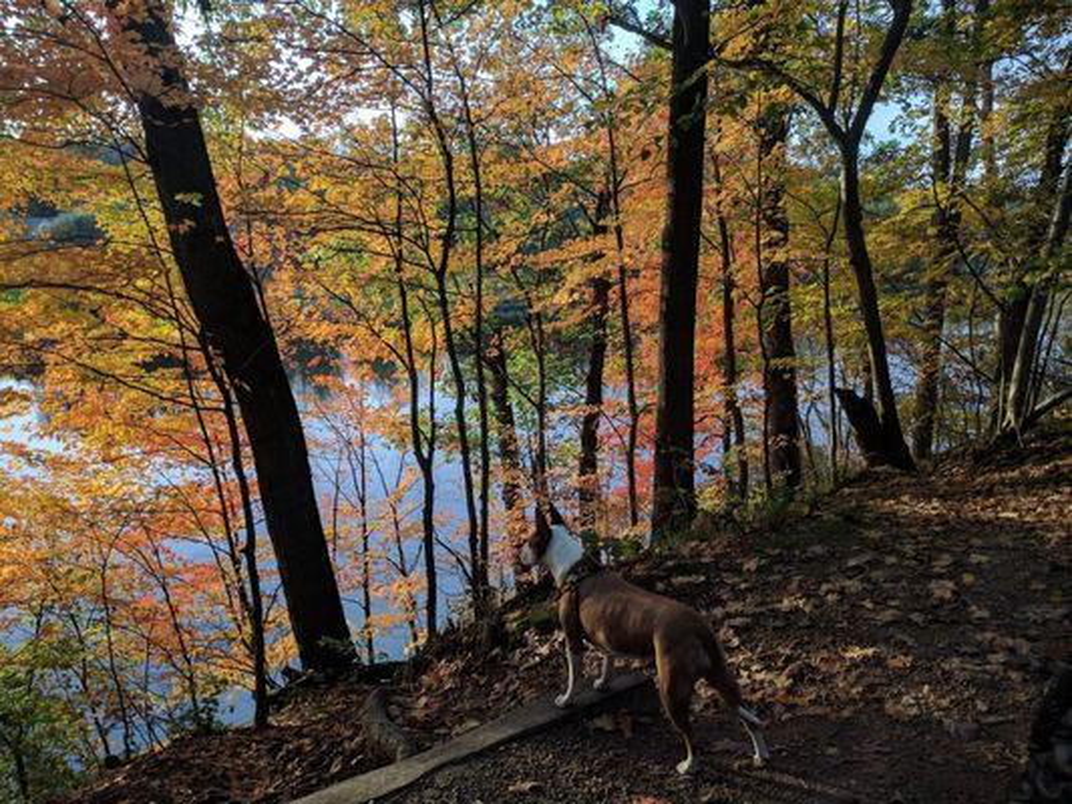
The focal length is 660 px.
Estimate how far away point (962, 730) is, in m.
3.248
